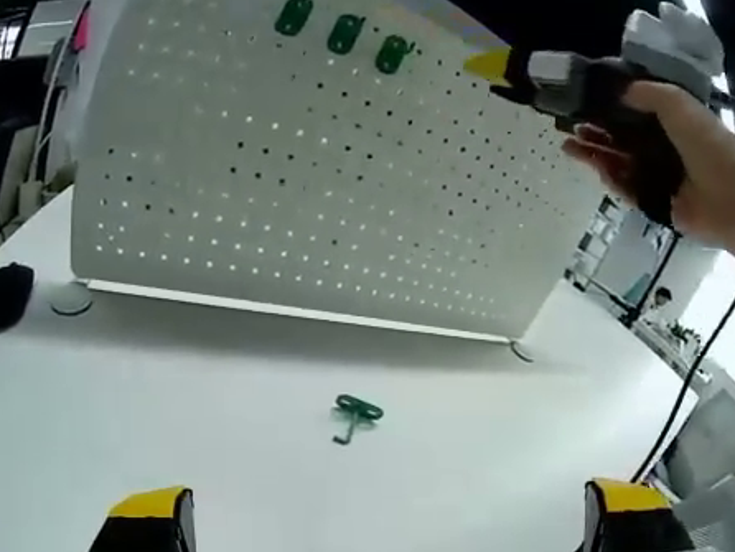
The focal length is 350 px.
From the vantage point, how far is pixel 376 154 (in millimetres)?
354

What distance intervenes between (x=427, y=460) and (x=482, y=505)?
0.067 meters

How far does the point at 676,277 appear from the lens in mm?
3571

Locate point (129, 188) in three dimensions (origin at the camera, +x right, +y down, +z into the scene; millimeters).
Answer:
(-231, -94, 276)

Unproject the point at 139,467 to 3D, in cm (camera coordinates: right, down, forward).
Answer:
(-15.7, 12.0, 17.1)

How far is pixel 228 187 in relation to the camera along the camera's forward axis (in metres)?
0.317

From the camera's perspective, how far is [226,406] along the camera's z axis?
0.254 metres

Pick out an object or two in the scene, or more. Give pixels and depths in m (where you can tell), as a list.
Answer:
- black cable [688,379]
- round white table [102,432]: 0.177 m
- white pegboard plate [300,168]: 0.335 m
- loose green hook [356,414]: 0.300 m
- small round disc [70,300]

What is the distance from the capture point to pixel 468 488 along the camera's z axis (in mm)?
262

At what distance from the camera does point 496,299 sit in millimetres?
533

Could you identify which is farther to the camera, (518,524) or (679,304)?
(679,304)

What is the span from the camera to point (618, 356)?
919 mm

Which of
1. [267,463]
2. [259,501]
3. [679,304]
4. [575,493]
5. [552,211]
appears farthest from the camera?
[679,304]

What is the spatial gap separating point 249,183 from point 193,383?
0.193 meters

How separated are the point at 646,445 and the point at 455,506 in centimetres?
51.6

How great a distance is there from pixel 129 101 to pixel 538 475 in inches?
22.12

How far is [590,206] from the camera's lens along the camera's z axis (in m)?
0.507

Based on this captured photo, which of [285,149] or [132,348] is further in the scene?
[285,149]
